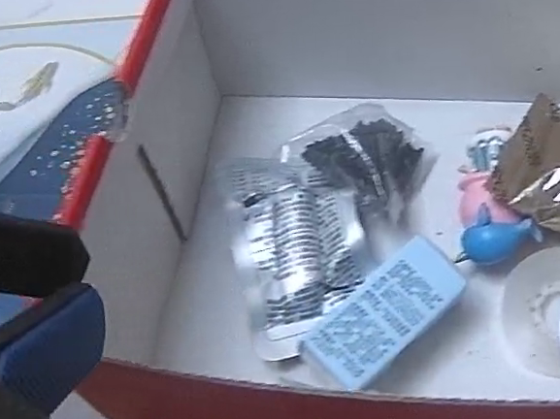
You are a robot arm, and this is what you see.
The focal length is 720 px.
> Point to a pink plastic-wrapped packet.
Not found
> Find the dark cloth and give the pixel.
Not in the image
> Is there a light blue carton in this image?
Yes
